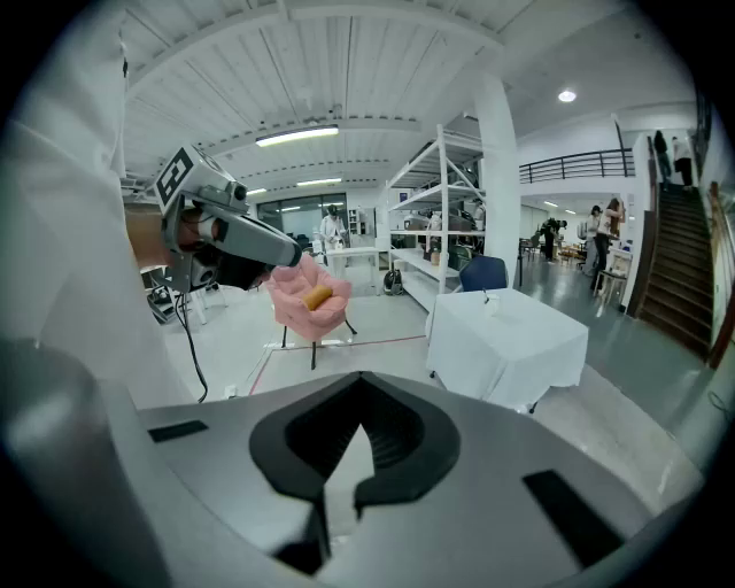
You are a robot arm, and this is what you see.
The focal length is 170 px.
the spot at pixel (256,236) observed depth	0.14 m
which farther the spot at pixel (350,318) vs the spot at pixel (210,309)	the spot at pixel (210,309)
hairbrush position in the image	not visible
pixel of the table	(518,343)
